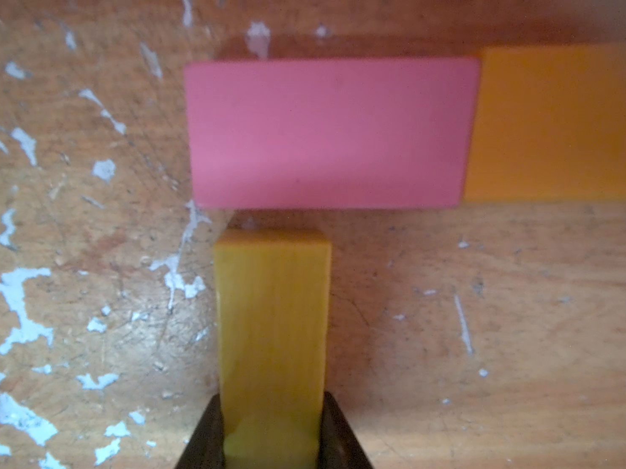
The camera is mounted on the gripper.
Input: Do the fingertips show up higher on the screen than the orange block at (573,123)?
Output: no
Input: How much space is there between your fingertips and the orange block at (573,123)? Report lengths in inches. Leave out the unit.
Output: 4.2
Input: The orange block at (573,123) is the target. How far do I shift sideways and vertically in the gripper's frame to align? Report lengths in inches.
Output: right: 2.6 / up: 3.3
